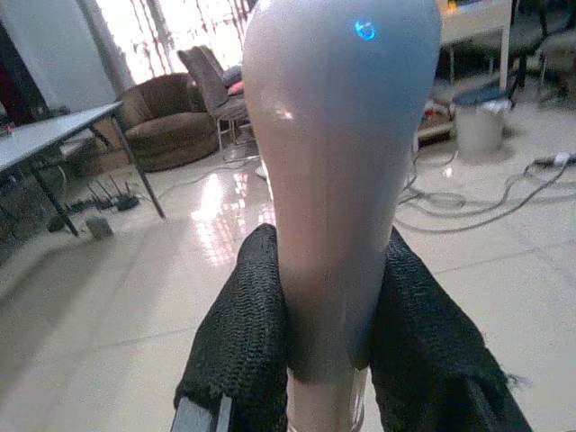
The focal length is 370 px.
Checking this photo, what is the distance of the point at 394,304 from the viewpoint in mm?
69

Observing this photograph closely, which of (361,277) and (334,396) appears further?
(334,396)

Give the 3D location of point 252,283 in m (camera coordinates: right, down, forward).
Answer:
(-0.007, 0.012, 0.068)

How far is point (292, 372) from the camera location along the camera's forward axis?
0.078 meters

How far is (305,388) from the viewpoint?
0.266ft

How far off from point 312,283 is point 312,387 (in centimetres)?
3.1

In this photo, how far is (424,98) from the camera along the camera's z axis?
0.231ft

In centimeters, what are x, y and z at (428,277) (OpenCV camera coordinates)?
(2.7, 1.2, 7.2)

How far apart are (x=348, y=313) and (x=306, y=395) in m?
0.029

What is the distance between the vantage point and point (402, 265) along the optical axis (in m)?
0.074

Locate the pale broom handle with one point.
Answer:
(335, 179)

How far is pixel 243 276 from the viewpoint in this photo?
0.233 ft

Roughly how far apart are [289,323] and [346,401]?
0.033 metres

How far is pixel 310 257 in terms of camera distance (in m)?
0.061

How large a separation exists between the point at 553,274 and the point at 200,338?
4.231 ft

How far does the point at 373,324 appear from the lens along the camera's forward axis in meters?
0.074
